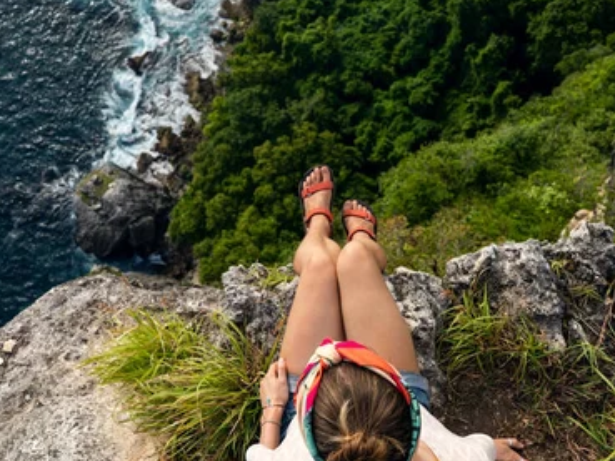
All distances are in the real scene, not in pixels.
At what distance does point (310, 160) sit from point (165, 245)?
746cm

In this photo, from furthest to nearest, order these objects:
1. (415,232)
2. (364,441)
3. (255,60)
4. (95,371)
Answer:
(255,60) > (415,232) > (95,371) > (364,441)

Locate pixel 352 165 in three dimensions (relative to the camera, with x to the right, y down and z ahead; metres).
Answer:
(1.69, -2.41, 22.38)

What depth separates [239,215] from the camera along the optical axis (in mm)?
21789

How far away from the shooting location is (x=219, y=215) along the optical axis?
21699mm

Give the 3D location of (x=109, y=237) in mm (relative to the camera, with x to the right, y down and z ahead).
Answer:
(-7620, 247, 24392)

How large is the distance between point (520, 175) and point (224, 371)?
1133 cm

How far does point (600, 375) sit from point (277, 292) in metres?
2.61

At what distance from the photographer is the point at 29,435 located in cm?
495

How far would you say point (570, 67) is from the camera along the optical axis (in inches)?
703

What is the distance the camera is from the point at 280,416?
13.2 feet

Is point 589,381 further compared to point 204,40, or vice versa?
point 204,40

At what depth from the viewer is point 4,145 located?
87.9 feet

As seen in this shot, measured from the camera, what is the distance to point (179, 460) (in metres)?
4.52

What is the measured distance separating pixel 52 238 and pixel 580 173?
20435mm

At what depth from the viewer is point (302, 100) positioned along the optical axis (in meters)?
24.0

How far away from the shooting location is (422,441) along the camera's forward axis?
3.46 m

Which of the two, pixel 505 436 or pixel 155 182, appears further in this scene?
pixel 155 182

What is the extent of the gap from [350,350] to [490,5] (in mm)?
20752

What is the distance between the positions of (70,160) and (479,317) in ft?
81.2

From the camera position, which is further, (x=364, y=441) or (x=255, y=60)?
(x=255, y=60)

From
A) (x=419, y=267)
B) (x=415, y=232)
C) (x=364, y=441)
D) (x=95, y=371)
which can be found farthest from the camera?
(x=415, y=232)

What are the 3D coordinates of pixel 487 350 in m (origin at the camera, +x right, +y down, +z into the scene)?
(1.38, 0.92, 4.53)
